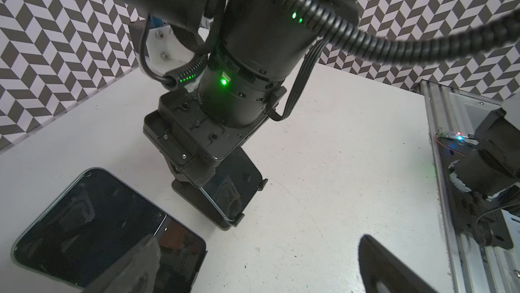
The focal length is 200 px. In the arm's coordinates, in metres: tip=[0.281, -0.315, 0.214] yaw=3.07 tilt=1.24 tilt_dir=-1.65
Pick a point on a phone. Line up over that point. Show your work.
Phone: pixel (98, 220)
Spot straight below the gripper: below the image
Gap right in the image ~ -0.125 m
Gap up in the image ~ 0.037 m
Image right, in the arm's axes = (cos(yaw), sin(yaw)) = (cos(3.07), sin(3.07)) = (-0.997, 0.072)
Image up, in the arm's axes = (-sin(yaw), cos(yaw)) = (-0.072, -0.997)
Move = gap right * image right + gap up * image up = -0.125 * (-0.997, 0.072) + 0.037 * (-0.072, -0.997) = (0.122, -0.046) m
New position = tip + move = (0.281, -0.315) + (0.122, -0.046) = (0.403, -0.361) m
Length of the move = sqrt(0.122**2 + (-0.046)**2) = 0.130 m
Lined up before the move (within 0.02 m)? 0.130 >= 0.02, so no
